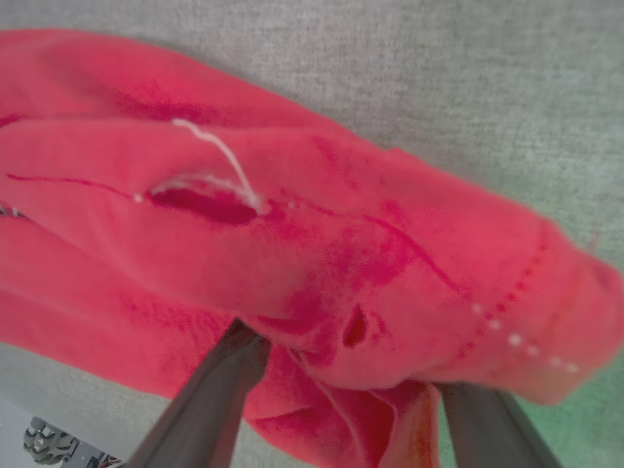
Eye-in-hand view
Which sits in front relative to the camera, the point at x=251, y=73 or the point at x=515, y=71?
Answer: point at x=515, y=71
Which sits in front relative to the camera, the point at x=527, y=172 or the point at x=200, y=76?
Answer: point at x=527, y=172
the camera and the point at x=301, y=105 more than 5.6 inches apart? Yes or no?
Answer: no
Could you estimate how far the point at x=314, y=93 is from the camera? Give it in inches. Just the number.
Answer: 4
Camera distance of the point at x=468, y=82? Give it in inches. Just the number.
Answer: 3
